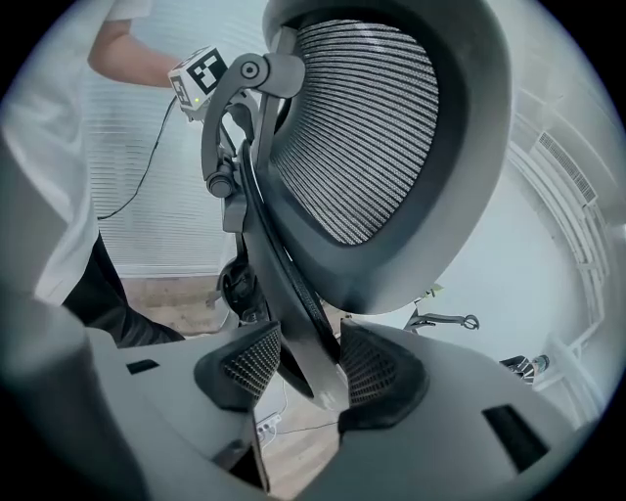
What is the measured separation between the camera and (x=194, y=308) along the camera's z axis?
75.5cm

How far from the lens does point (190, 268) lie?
0.854 meters

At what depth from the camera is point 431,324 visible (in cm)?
125.3

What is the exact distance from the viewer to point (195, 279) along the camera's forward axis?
2.866 feet

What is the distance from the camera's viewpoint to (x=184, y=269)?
2.740 feet

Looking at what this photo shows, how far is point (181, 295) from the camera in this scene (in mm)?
760

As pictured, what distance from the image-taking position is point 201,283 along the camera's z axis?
87.7cm

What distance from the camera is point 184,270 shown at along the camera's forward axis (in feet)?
2.751
